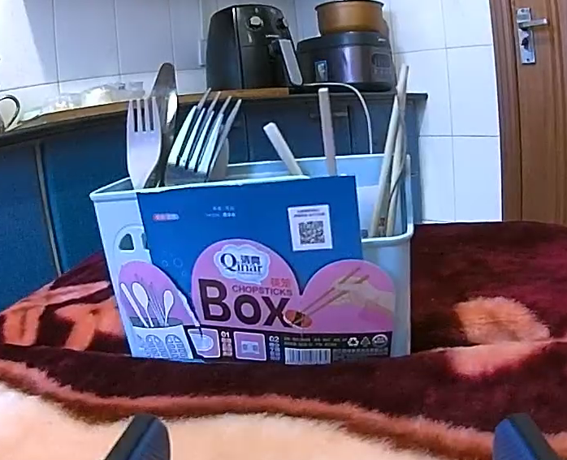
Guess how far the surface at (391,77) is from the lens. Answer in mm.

1578

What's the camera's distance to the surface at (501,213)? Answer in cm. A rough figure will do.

151

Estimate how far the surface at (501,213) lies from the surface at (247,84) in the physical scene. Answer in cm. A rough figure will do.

89

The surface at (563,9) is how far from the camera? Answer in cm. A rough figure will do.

121

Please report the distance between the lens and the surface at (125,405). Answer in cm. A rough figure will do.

25

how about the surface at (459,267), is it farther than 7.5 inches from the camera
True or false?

true

